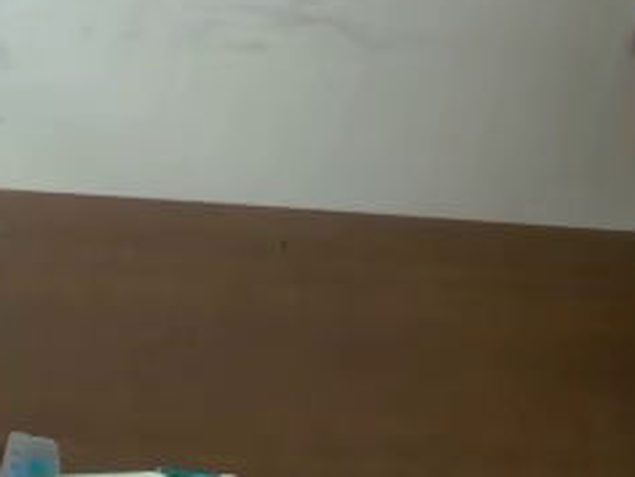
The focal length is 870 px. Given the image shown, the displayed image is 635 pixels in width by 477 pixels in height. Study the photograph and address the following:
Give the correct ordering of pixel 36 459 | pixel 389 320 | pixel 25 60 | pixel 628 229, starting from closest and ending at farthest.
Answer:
pixel 36 459 → pixel 389 320 → pixel 25 60 → pixel 628 229

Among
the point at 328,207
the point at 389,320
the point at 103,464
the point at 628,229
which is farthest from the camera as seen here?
the point at 628,229

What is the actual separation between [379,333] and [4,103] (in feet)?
0.96

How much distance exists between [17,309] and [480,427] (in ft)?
0.80

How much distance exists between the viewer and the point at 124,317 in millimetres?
468

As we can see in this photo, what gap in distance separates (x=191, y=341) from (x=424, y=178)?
26.1 cm

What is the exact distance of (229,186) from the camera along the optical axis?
631mm

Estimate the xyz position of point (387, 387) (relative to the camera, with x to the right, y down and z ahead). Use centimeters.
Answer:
(3.3, 7.5, 45.5)

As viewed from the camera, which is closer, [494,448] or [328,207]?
[494,448]

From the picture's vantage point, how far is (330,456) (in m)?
0.39

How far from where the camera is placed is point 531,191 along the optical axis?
2.228 feet

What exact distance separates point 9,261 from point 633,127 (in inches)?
17.28

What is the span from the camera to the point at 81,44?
1.849 ft

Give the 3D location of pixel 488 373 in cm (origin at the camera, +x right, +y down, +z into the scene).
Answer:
(8.6, 7.2, 48.5)

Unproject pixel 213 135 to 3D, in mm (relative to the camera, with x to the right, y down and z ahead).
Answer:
(-74, -72, 610)

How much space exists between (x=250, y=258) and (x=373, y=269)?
7.9 cm

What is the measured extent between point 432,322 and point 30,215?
26.7cm

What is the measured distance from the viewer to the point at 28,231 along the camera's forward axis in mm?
545

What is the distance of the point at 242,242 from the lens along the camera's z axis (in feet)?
1.91

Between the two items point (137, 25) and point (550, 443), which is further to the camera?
point (137, 25)

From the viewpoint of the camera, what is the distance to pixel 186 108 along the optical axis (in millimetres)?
598

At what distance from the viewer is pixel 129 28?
56.6 centimetres

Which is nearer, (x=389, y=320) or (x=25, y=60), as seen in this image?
(x=389, y=320)
